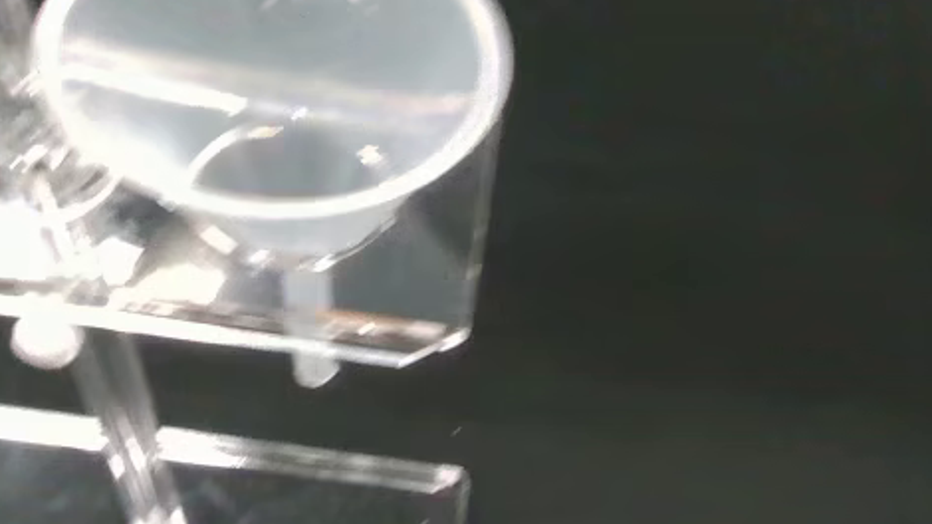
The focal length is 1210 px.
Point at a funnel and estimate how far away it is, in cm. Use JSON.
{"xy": [278, 100], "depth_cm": 26.4}
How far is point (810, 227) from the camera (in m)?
0.532
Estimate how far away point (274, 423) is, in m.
0.448
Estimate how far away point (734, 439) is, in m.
0.465
